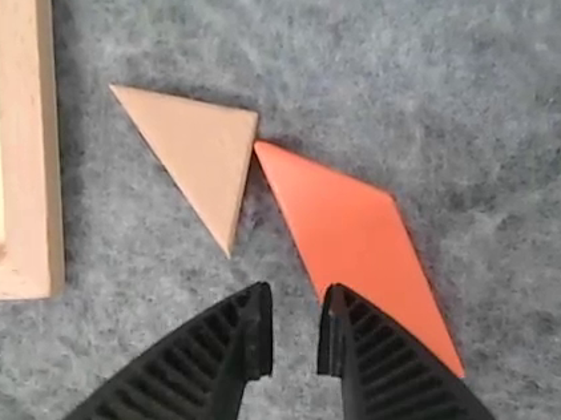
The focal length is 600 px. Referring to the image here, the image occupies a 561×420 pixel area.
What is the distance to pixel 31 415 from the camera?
0.154 meters

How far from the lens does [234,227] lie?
0.145 metres

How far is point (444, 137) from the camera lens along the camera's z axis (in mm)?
150

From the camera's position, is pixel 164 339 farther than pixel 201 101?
No

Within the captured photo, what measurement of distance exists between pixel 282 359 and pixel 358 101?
6.8 cm

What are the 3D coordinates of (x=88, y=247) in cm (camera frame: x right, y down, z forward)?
(-4.7, 0.9, 15.0)

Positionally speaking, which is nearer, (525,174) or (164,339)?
(164,339)

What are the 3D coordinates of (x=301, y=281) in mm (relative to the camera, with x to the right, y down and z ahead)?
(5, 18, 153)

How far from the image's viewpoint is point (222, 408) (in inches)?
4.00

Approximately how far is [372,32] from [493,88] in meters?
0.033

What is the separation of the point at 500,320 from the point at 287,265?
5.7 cm

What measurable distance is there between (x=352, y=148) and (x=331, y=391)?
62 millimetres

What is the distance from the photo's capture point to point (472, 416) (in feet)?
0.298

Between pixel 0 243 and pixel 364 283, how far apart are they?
8.8 cm

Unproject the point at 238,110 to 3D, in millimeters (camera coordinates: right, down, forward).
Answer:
(-10, -23, 140)

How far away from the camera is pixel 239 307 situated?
0.119m

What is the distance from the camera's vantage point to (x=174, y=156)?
14.0 cm

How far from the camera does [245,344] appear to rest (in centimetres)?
11.6

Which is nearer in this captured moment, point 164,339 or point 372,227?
point 164,339

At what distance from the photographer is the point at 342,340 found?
11.5cm
